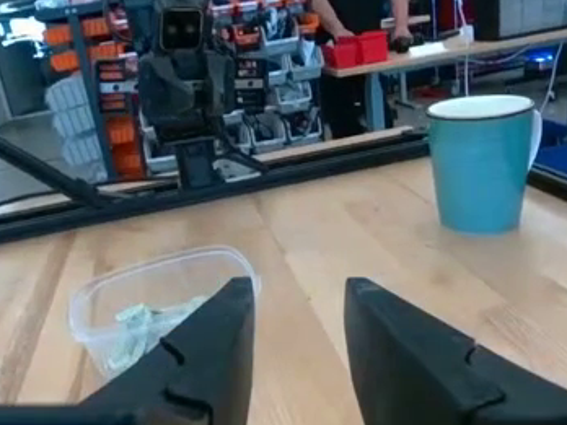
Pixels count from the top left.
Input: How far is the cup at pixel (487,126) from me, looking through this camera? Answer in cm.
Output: 46.6 cm.
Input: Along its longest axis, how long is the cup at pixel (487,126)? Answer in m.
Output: 0.130 m.
